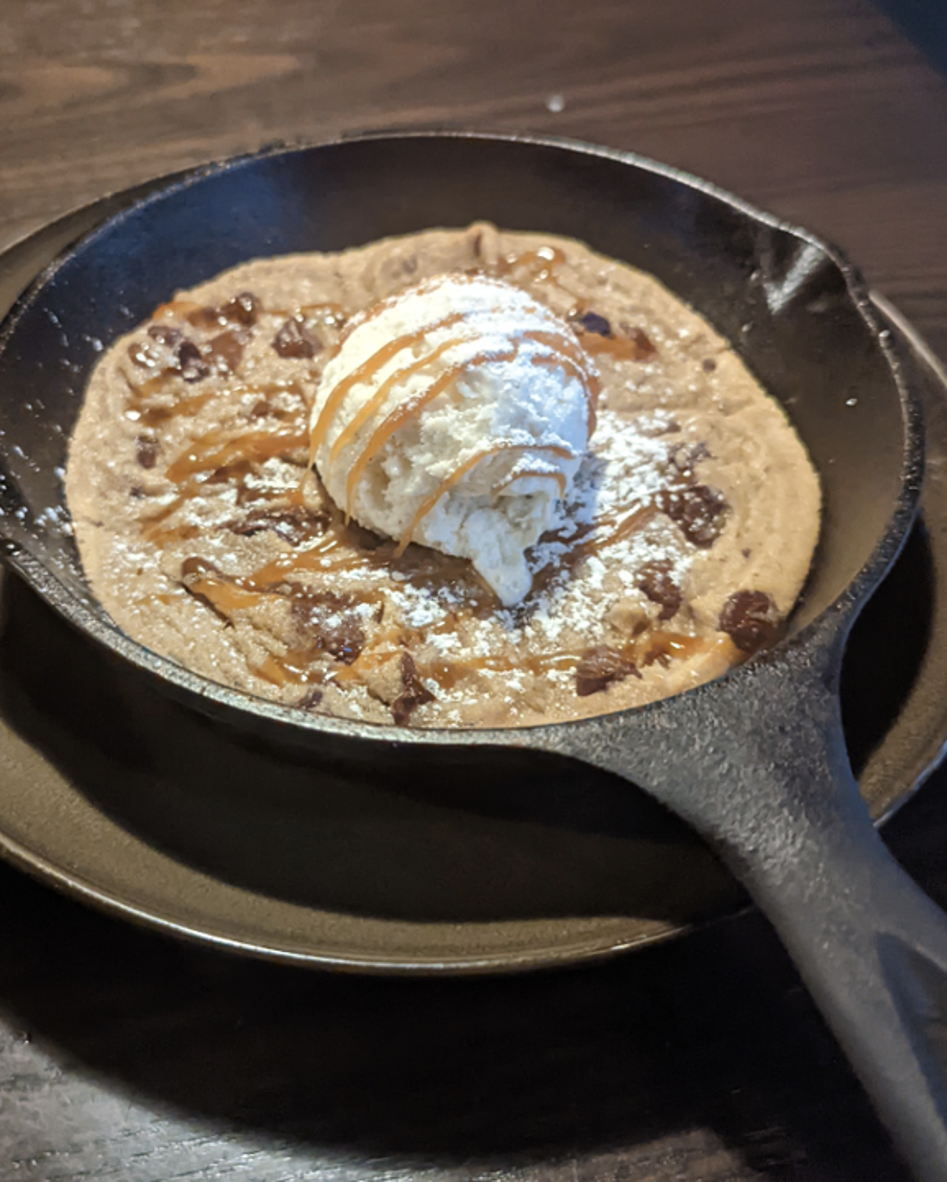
Determine the length of the dessert in skillet @ (440, 486). Measure in metres.
Answer: 0.139
To grasp the scoop of vanilla ice cream @ (458, 422), what opening width is needed? Measure in metres.
Answer: 0.052
The dessert in skillet @ (440, 486) to the chocolate chip @ (283, 524), how far? Measure in metres.
Answer: 0.033
What's the span of the chocolate chip @ (283, 524) along its longest direction? Measure in metres.
Answer: 0.019
What's the distance to the scoop of vanilla ice cream @ (458, 422) from the camera position? Measure in metres.
Answer: 0.217
